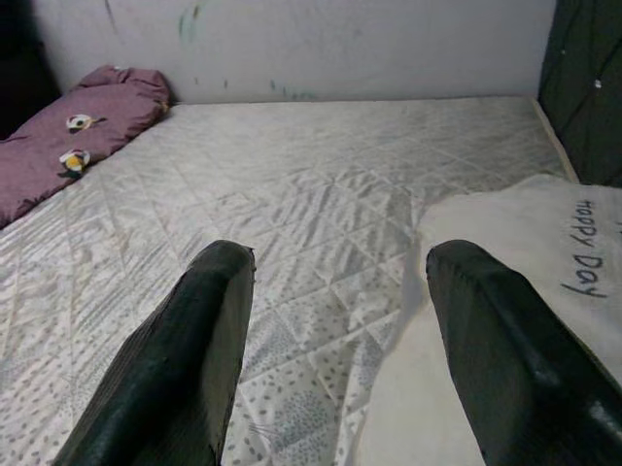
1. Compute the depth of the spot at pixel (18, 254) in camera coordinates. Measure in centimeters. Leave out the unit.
82.4
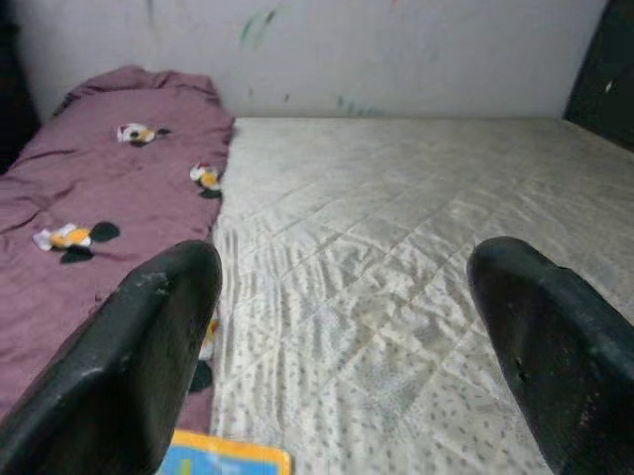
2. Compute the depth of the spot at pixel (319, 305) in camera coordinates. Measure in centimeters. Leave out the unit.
60.6
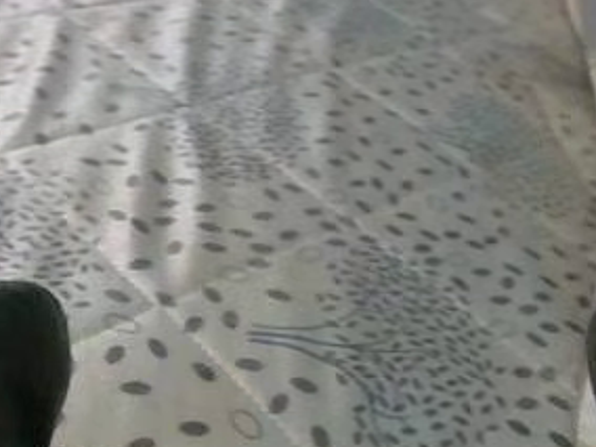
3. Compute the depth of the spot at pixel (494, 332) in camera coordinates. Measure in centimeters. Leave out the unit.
32.2
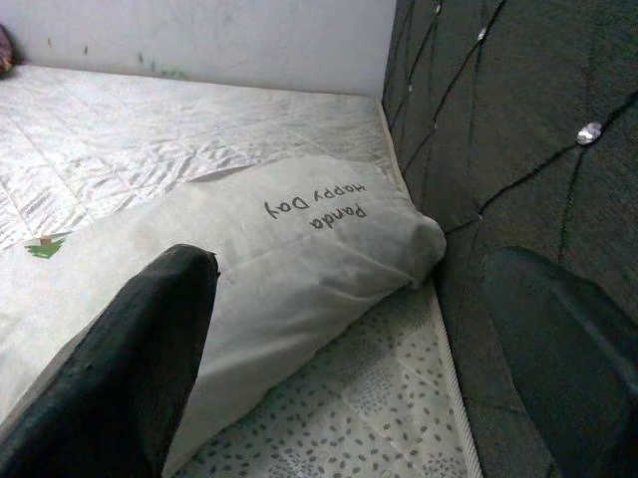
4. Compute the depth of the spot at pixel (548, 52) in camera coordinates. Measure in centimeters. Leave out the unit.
38.1
